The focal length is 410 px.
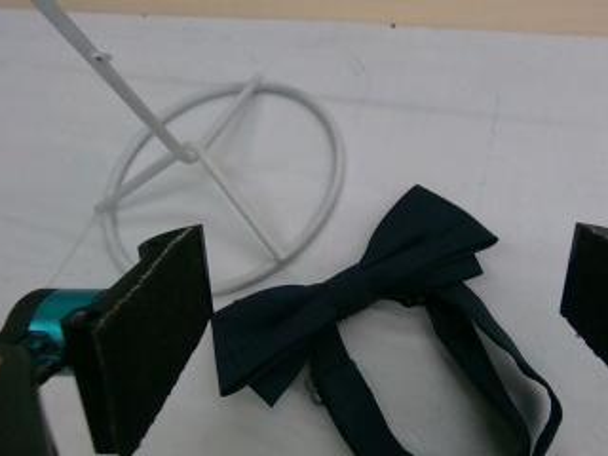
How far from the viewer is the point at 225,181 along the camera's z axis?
7.89 inches

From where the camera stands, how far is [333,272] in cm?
18.9

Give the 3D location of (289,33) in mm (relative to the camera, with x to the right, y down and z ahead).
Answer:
(-9, -131, 279)

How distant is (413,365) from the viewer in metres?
0.16

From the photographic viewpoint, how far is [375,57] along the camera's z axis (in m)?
0.25

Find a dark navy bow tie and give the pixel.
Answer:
(358, 285)

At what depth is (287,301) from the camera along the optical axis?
0.17 m

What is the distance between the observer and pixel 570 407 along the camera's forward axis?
140 millimetres

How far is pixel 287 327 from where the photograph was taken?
162 mm

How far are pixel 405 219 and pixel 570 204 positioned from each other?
2.94 inches

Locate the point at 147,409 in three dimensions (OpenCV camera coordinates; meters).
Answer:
(-0.027, 0.031, 0.073)

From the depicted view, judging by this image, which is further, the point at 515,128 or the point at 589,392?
the point at 515,128

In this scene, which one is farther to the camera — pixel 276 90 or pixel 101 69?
pixel 276 90

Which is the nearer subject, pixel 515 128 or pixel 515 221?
pixel 515 221

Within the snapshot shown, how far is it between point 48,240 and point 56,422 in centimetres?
10.1

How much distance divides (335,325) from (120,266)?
118 mm

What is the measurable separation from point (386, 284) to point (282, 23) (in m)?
0.21

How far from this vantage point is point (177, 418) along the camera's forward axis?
0.579ft
